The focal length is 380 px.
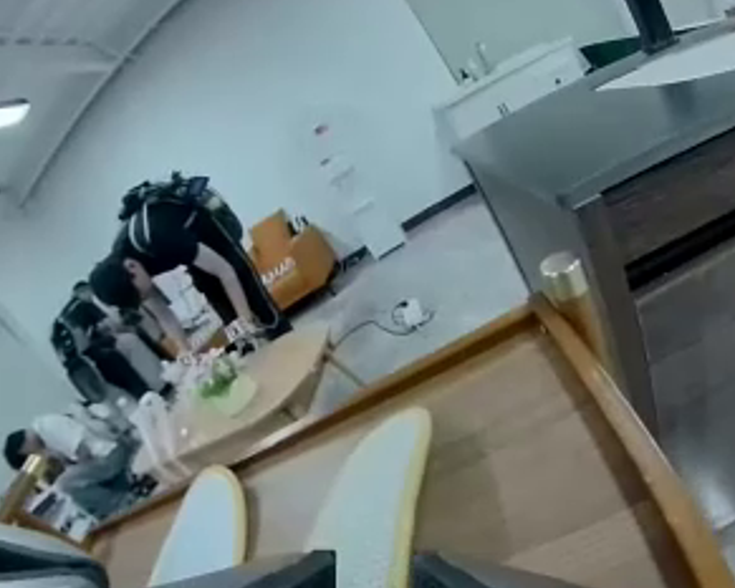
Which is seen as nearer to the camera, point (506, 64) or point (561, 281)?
point (561, 281)

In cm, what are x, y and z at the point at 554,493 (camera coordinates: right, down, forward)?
(8.5, 8.7, 14.6)

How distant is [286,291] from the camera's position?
2990 millimetres

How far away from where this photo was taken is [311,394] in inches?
42.78

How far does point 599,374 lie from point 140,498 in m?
2.817

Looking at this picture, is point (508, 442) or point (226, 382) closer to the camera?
point (508, 442)

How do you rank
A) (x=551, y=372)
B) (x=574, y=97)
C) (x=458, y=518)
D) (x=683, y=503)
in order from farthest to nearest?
(x=574, y=97) > (x=551, y=372) > (x=458, y=518) > (x=683, y=503)

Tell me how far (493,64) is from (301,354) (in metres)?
2.724

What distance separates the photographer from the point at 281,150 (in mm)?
3082

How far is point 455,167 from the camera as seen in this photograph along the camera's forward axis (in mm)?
3020

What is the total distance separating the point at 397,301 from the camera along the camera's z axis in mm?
2176

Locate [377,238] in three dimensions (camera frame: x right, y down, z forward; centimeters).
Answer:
(7.9, -43.9, 304.6)

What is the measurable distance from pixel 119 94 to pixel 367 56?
6.893 ft

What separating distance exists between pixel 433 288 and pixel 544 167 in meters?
1.804

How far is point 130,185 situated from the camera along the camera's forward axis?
3.252 metres

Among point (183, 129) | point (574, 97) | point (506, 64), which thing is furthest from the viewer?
point (183, 129)

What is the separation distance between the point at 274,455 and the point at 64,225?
445.2 cm

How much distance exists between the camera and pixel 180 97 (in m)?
2.924

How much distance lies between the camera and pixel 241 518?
0.257 metres

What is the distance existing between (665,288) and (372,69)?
10.061ft

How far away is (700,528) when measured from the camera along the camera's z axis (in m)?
0.088

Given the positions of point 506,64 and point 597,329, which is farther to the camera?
point 506,64

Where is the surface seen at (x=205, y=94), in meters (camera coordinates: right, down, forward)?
(-1.285, -1.652, 2.916)
